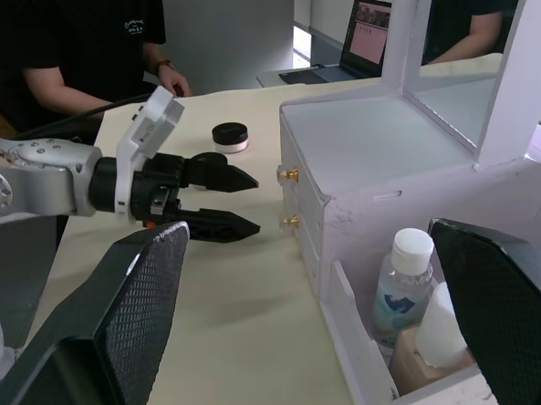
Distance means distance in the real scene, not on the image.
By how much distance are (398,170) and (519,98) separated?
0.274ft

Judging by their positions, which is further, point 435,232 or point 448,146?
point 448,146

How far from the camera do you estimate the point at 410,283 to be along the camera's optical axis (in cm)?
21.2

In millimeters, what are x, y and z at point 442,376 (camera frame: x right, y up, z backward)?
(91, -92, -186)

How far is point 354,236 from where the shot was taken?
0.25m

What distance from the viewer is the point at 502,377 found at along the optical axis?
7.1cm

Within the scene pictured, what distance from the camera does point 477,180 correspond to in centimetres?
25.2

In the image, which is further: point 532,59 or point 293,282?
point 293,282

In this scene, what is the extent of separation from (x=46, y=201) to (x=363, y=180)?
0.792ft

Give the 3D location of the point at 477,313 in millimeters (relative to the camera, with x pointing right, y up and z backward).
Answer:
(47, -25, -80)

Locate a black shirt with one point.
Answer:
(77, 41)

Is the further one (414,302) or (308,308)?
(308,308)

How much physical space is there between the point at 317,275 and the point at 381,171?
93 mm

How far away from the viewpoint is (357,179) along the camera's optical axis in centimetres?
24.5

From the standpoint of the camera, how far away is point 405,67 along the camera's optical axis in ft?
1.16

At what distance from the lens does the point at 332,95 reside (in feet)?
1.18

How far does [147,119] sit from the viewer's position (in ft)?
0.91

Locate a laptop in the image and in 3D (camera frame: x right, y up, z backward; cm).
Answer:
(372,33), at (30.5, 50.5, -105.7)

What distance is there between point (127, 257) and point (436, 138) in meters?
0.27
